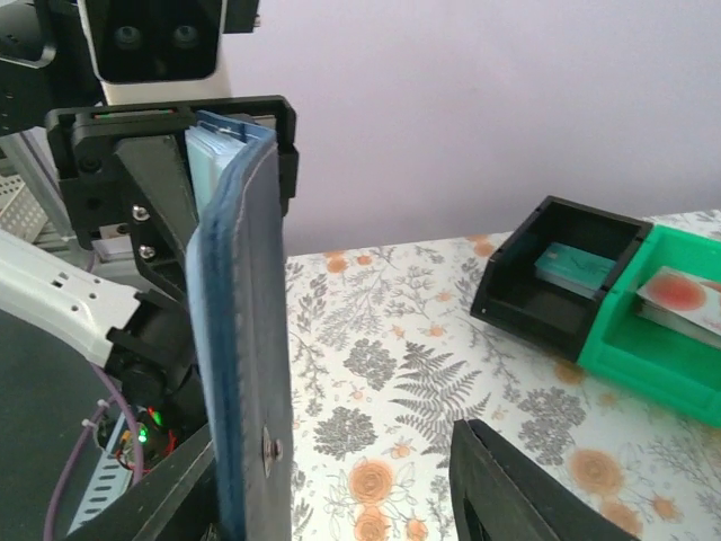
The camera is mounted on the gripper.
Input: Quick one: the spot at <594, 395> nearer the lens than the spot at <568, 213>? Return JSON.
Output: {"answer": true}
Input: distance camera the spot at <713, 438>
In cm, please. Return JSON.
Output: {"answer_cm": 43.1}
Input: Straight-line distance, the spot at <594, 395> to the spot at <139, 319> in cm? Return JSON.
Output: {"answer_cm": 43.8}
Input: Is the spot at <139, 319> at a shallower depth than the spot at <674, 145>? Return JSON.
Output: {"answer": true}
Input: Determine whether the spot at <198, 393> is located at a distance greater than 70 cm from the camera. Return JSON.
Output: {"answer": false}
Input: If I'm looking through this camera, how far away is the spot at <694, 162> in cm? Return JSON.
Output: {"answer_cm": 66.0}
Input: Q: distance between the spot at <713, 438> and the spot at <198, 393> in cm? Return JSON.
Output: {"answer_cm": 47.9}
